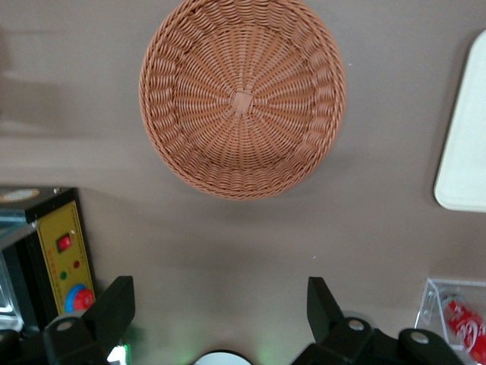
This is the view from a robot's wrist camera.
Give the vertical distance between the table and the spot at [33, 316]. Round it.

6 inches

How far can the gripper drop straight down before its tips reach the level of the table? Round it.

14 inches

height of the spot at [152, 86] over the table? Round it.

2 inches

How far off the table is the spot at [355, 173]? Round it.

0 inches

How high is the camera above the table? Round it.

19 inches

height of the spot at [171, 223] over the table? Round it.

0 inches

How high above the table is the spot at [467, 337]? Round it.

4 inches

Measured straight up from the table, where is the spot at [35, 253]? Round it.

5 inches

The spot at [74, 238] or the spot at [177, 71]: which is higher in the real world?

The spot at [74, 238]

